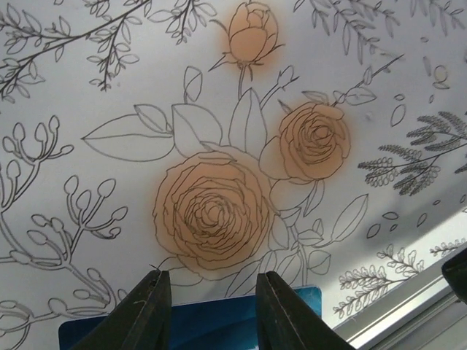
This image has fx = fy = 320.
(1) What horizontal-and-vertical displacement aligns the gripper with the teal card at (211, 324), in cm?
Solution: left: 0.1 cm, down: 1.6 cm
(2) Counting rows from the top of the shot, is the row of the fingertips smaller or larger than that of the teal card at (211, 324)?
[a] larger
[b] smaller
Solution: b
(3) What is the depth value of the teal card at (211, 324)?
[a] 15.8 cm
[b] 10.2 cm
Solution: b
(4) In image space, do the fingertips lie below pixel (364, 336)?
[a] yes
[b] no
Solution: b
